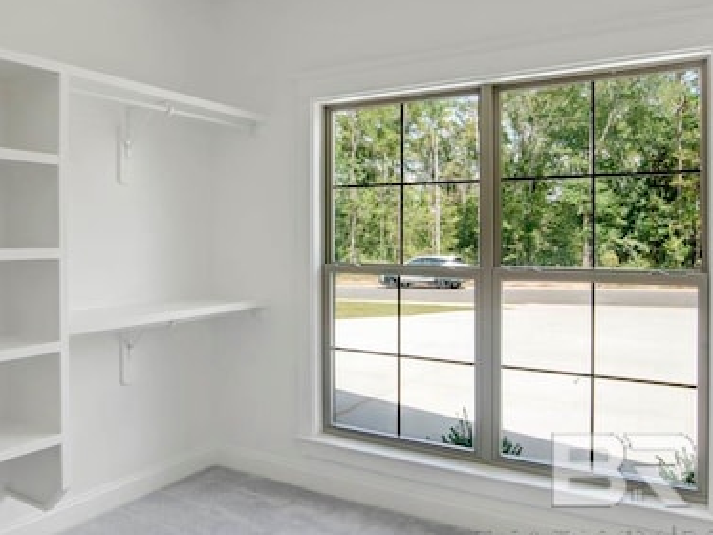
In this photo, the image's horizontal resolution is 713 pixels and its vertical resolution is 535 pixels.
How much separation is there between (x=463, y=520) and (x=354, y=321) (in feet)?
3.45

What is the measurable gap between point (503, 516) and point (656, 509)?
593 mm

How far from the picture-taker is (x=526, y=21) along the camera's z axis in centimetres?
282

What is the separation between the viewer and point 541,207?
2903mm

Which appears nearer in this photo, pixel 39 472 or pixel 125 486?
pixel 39 472

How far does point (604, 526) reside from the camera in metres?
2.78

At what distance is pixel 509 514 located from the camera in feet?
9.63

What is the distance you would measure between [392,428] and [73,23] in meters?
2.47

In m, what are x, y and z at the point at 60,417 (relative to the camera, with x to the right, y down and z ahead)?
(-1.11, 0.56, 2.30)

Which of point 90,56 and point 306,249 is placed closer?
point 90,56

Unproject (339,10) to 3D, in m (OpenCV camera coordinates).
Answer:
(-0.09, -1.29, 3.20)

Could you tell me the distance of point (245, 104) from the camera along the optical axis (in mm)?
3484

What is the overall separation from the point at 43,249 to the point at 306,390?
5.32ft

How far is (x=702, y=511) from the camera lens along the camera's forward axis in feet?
8.67

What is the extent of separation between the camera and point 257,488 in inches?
131

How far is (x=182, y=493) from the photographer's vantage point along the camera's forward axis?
10.5 ft

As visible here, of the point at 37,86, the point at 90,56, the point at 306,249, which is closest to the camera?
the point at 37,86

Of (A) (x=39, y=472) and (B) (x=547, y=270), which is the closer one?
(A) (x=39, y=472)

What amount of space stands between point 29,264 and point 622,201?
7.76 ft

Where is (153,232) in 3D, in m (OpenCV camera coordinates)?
(-1.05, -0.18, 3.22)

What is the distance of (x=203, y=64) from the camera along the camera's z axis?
3.52 meters

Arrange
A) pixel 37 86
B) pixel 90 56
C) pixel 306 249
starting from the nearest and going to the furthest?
1. pixel 37 86
2. pixel 90 56
3. pixel 306 249

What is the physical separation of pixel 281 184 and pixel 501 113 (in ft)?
3.77
